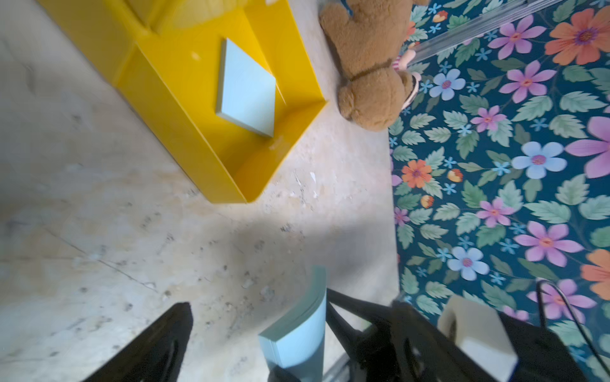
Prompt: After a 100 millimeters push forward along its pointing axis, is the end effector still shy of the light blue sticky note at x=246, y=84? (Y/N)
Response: Y

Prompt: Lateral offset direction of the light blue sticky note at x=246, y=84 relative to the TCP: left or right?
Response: left

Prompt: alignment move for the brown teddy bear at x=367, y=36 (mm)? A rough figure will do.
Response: 129 millimeters to the right / 149 millimeters up

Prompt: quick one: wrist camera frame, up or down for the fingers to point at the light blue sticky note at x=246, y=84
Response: up

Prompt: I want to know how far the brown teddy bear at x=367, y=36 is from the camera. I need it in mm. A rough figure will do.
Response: approximately 375 millimeters

